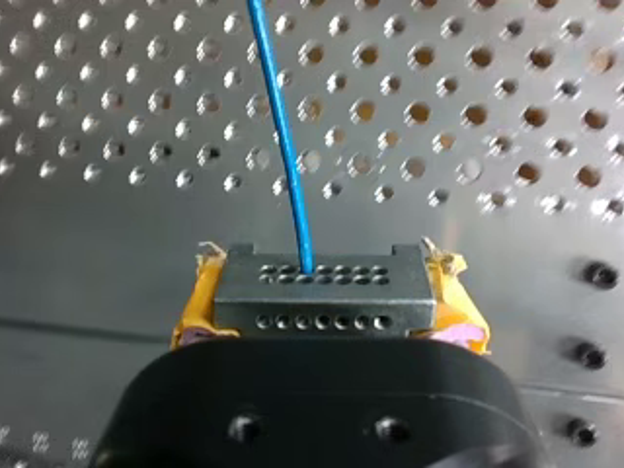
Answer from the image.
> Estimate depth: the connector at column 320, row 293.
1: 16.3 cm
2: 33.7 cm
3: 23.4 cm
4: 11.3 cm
4
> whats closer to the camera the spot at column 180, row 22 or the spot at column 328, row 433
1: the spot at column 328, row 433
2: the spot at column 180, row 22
1
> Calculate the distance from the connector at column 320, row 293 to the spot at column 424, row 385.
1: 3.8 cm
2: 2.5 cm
1
